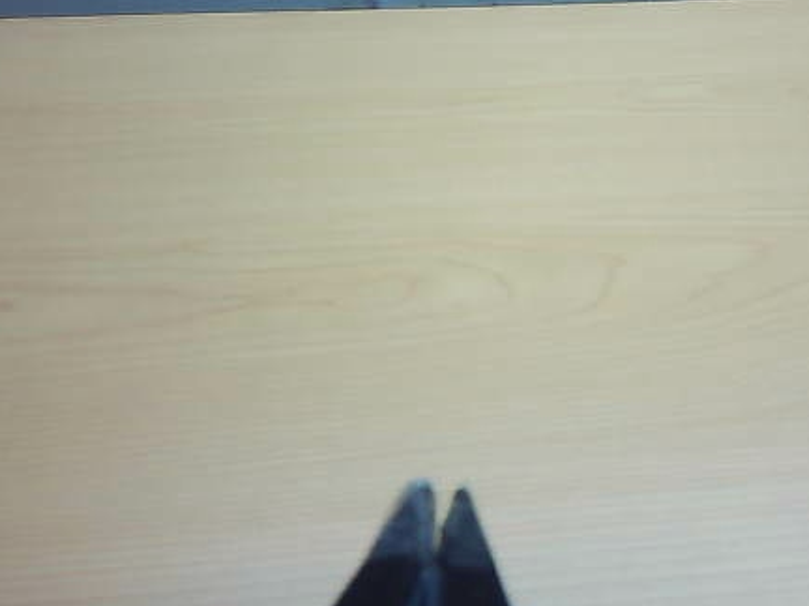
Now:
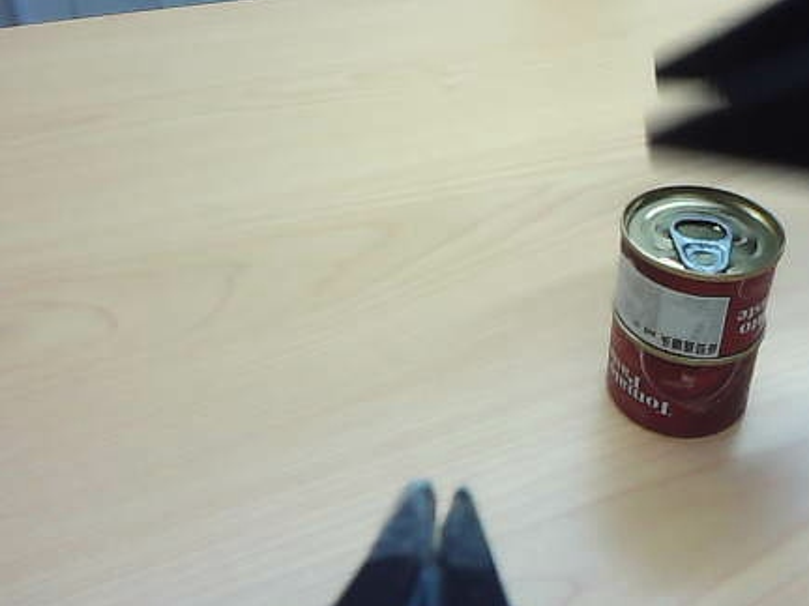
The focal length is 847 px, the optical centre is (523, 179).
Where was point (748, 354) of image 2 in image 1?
out of view
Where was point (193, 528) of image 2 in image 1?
[587, 505]
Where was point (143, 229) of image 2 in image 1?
[528, 209]
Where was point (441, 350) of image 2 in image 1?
out of view
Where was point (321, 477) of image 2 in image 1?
[706, 488]
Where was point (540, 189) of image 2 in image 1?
out of view
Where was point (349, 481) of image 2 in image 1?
[735, 500]
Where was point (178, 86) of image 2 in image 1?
[552, 79]
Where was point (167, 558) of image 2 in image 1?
[565, 527]
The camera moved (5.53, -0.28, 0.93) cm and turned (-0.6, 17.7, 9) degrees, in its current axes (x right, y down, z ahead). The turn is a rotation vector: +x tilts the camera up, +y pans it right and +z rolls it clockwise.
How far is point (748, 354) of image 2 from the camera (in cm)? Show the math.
Same point in image 1: out of view, so can't triangulate
Depth by eye ≈ 29.2 cm
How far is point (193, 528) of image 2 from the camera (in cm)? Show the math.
Same point in image 1: (587, 505)
Lens distortion: small
With the camera's turn undone = (587, 505) rotated by (0.6, -17.7, -9) degrees = (374, 506)
Disparity in x = 374 - 193 = 181 px
Pixels from centre = 374 - 523 = -149 px
Depth = (focal length × move right - pixels from centre × move ahead) / disparity = (847 × 5.53 - (-149) × 0.93) / 181 = (4683.91 - (-138.57)) / 181 = 4822.48 / 181 = 26.6 cm
